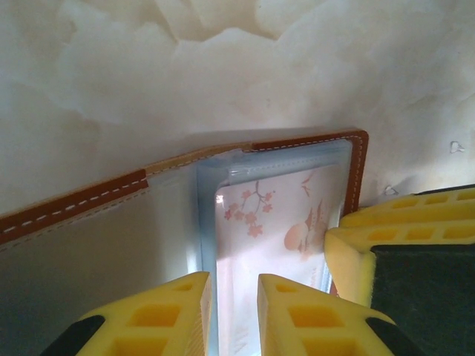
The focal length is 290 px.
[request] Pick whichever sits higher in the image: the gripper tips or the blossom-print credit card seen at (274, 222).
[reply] The blossom-print credit card seen at (274, 222).
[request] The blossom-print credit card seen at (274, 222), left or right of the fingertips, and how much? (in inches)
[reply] Right: 0.6 inches.
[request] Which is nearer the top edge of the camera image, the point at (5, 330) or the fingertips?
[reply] The fingertips.
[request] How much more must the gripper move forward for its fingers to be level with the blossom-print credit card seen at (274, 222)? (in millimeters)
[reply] About 22 millimeters.
